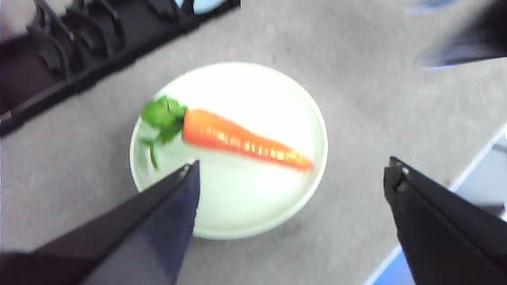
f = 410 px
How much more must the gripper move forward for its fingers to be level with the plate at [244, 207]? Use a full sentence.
The forward distance from the fingertips along the tool axis to the plate at [244, 207] is 22.3 centimetres.

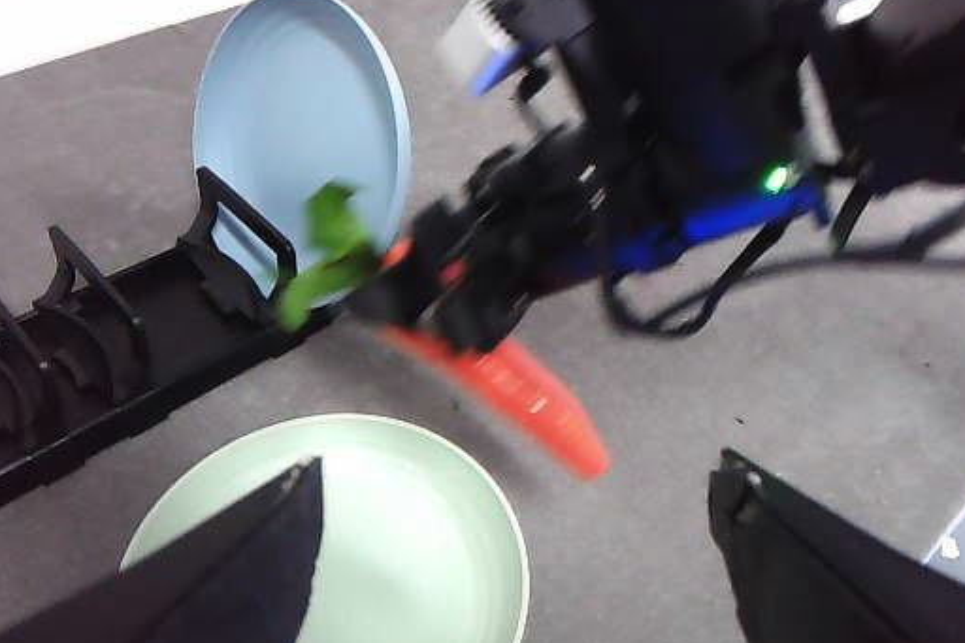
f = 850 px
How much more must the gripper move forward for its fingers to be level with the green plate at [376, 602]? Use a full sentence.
The forward distance from the fingertips along the tool axis to the green plate at [376, 602] is 24.3 centimetres.

